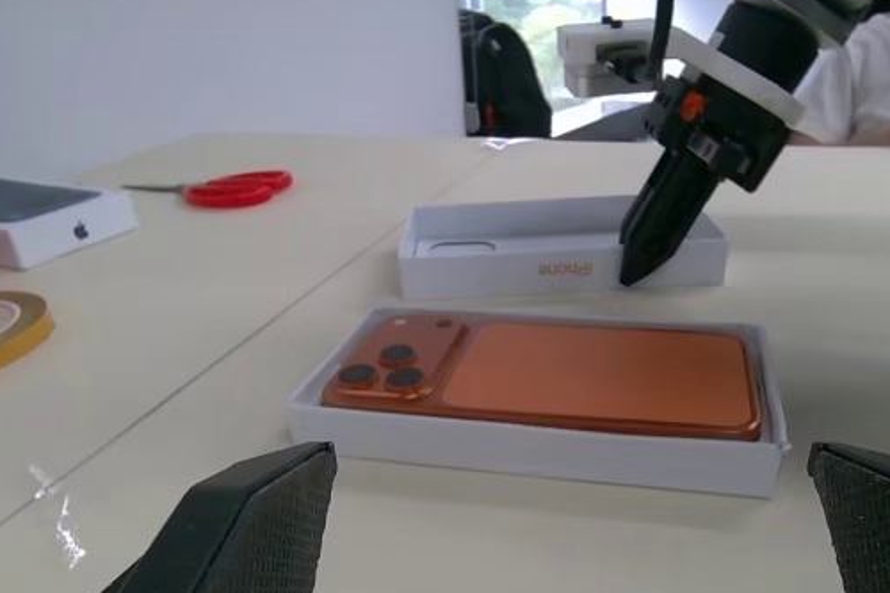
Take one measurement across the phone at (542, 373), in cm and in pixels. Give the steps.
Physical size ≈ 15.6 cm
Edge pixels: (345, 361), (757, 387)
Size in the image = √((757 − 345)² + (387 − 361)²) = 413 px
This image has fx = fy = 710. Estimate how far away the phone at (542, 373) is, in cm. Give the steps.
Distance from the camera = focal length × physical size ÷ size in the image = 710 × 15.6 ÷ 413 = 26.8 cm
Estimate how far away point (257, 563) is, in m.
0.074
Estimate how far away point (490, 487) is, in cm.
24.2
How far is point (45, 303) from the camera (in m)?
0.374
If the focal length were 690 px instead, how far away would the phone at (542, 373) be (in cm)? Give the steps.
Distance from the camera = focal length × physical size ÷ size in the image = 690 × 15.6 ÷ 413 = 26.1 cm
